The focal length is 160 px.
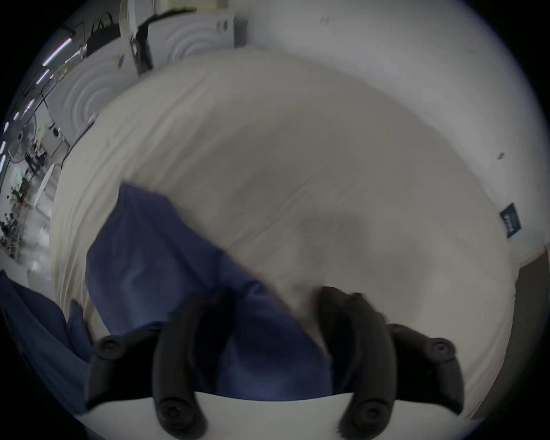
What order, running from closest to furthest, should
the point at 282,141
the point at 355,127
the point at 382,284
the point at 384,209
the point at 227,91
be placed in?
the point at 382,284, the point at 384,209, the point at 282,141, the point at 355,127, the point at 227,91

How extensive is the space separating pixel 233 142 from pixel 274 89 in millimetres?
152

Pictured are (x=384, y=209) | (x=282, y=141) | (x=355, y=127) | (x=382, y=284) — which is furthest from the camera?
(x=355, y=127)

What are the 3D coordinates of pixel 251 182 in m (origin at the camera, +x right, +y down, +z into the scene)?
(-0.019, -0.031, 0.129)

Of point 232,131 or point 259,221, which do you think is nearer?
point 259,221

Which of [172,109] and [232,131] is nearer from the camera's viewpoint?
[232,131]

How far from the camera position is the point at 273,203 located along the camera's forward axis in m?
0.122

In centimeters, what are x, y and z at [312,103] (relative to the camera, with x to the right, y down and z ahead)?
(5.5, -17.1, 19.5)

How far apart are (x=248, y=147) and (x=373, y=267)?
151 millimetres

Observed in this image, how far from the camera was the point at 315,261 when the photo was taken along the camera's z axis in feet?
0.347

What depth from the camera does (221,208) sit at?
0.119m

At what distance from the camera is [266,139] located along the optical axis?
152 mm

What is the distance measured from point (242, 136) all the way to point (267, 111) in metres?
0.061

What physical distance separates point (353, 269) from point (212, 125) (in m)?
0.203

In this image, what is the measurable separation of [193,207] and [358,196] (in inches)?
5.47

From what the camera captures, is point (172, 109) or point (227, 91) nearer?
point (172, 109)

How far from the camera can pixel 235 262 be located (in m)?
0.113

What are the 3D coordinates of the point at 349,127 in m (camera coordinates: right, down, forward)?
(0.096, -0.120, 0.174)

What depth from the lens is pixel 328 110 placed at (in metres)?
0.189

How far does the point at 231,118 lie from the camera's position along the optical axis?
16.8 centimetres

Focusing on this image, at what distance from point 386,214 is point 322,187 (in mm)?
64

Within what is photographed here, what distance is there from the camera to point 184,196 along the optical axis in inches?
4.86

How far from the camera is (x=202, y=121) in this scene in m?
0.166
